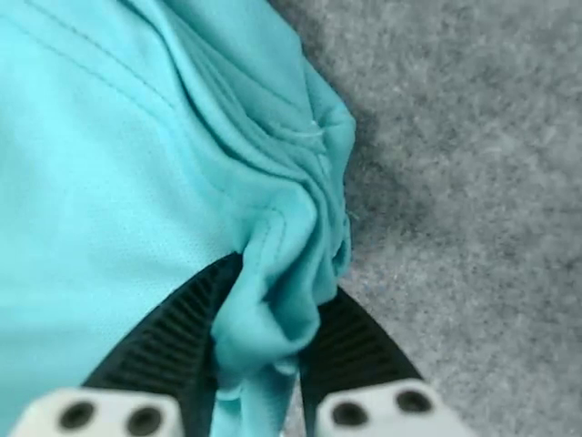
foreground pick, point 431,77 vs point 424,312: Point 431,77.
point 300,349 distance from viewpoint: 9 cm.
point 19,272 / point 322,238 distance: 10 cm.
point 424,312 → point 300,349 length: 5 cm.
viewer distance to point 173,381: 8 cm.
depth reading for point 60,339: 14 cm.
